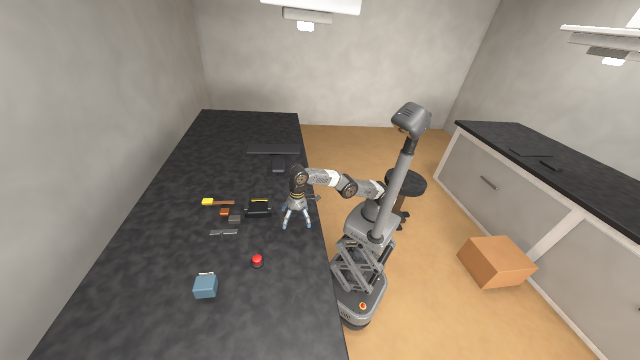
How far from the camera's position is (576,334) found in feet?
5.88

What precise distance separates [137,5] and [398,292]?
3.29 meters

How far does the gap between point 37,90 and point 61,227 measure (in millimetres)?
702

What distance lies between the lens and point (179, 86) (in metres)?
2.74

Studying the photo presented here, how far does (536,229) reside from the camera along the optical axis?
2.05m

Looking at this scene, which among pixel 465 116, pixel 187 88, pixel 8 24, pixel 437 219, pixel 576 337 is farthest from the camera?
pixel 465 116

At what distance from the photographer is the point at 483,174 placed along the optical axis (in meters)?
2.57

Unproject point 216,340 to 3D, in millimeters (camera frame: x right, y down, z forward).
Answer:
(-356, 552, 779)

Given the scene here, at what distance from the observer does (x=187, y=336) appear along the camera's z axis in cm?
77.9

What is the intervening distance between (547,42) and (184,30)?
4.86 m

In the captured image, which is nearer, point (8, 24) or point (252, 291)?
point (252, 291)

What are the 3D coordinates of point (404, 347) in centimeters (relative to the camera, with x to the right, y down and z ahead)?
(59.6, 118.1, 159.7)

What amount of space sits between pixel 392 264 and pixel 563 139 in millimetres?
2920

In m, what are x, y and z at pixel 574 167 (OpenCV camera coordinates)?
(2.430, -0.119, 2.162)

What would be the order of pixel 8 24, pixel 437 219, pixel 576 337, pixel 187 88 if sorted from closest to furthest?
pixel 8 24 → pixel 576 337 → pixel 437 219 → pixel 187 88

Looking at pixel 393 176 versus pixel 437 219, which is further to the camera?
pixel 437 219

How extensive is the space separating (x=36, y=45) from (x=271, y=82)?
3074 millimetres

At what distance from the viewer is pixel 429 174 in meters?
3.48

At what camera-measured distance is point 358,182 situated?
1.05 m

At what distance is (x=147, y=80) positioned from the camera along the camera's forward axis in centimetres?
205.4

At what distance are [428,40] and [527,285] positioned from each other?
12.673 feet

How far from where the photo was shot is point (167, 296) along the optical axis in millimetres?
875
